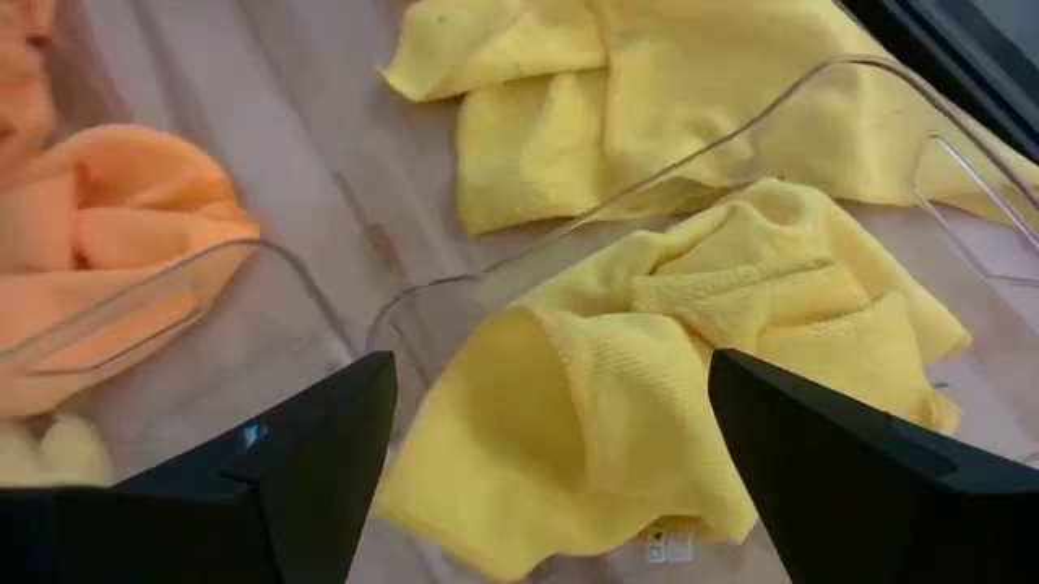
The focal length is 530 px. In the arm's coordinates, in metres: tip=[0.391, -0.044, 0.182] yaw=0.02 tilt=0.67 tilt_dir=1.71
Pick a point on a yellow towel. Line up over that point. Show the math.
Yellow towel: at (564, 448)
Going straight down, the gripper lands at: (570, 411)
Offset right in the image ≈ -0.003 m
Offset up in the image ≈ -0.011 m
Image right, in the arm's axes = (cos(yaw), sin(yaw)) = (cos(0.02), sin(0.02)) = (1.000, 0.020)
Image up, in the arm's axes = (-sin(yaw), cos(yaw)) = (-0.020, 1.000)
Move = offset right × image right + offset up × image up = -0.003 × (1.000, 0.020) + (-0.011) × (-0.020, 1.000) = (-0.003, -0.011) m
Target = tip + move = (0.391, -0.044) + (-0.003, -0.011) = (0.388, -0.055) m
Length of the move = √((-0.003)² + (-0.011)²) = 0.011 m
Lined up before moving (within 0.02 m)? 0.011 < 0.02, so yes
